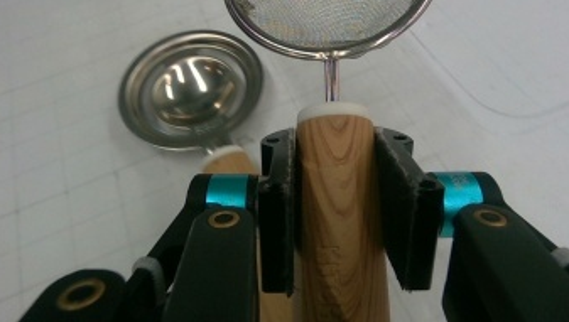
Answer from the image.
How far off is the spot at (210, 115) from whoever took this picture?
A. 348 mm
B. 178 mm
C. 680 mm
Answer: B
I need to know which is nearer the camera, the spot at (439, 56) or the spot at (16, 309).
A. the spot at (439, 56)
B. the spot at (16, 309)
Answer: B
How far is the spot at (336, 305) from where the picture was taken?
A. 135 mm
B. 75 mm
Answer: B
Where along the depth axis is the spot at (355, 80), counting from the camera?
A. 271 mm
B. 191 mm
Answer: B
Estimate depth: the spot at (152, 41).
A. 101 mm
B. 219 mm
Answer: B
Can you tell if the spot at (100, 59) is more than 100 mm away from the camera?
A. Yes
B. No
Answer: A
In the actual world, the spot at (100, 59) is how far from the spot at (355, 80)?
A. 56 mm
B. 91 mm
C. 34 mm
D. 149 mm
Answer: D
